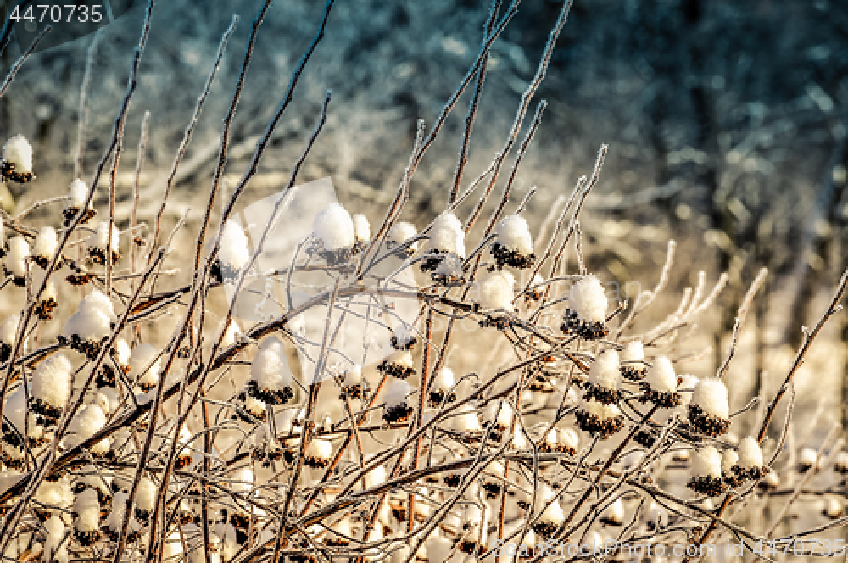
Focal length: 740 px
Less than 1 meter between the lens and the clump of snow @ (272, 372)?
Yep.
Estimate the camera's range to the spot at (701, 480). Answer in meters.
Approximately 0.761 meters.
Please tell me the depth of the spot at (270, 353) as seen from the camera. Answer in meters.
Approximately 0.737 meters.
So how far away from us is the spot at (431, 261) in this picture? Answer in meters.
Approximately 0.756 meters.
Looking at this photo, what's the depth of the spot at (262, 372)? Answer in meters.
Approximately 0.724 meters.
